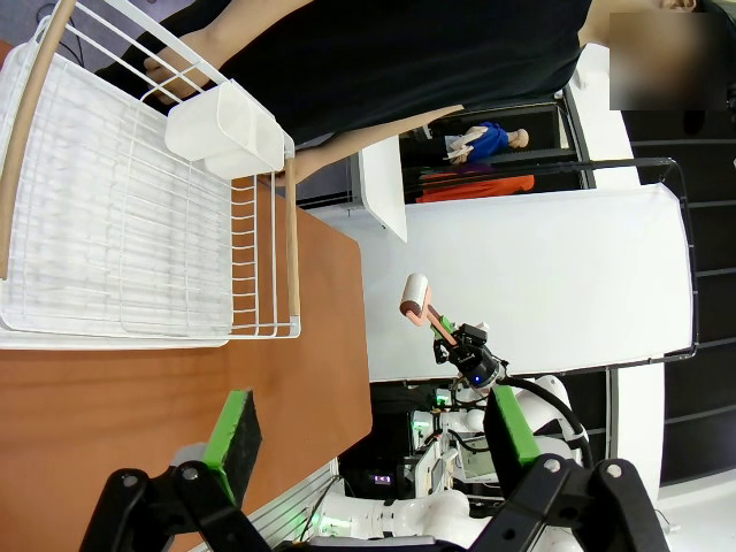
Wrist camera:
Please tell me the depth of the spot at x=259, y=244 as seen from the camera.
Approximately 73.6 cm.
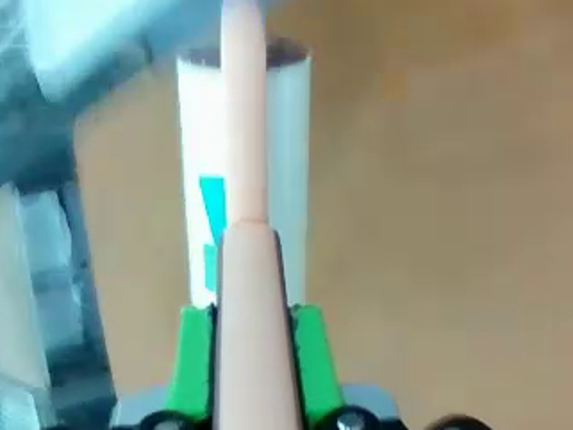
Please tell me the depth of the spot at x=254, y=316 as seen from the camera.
Approximately 13.9 cm.
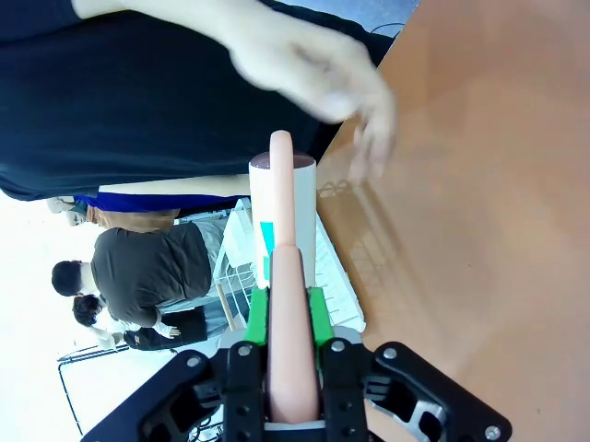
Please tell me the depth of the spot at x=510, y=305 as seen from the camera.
Approximately 32.3 cm.
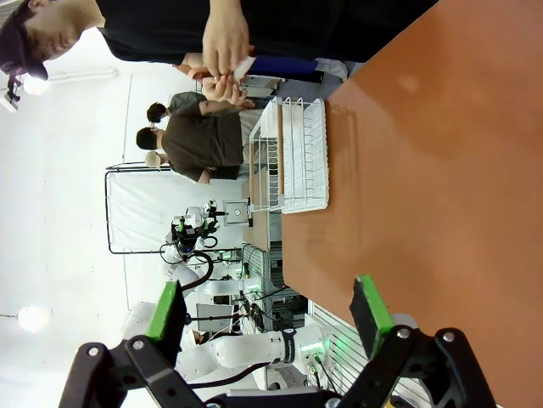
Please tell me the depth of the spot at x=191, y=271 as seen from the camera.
Approximately 121.4 cm.
